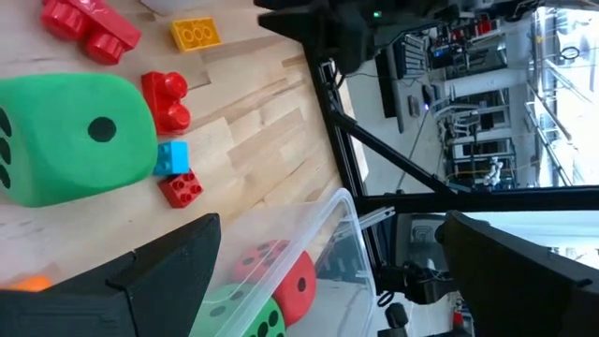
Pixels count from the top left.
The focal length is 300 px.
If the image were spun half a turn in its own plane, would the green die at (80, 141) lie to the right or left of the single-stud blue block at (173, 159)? right
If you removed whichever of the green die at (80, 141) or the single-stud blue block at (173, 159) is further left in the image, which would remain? the single-stud blue block
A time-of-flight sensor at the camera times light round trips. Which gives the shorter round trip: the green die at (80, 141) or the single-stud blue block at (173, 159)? the green die
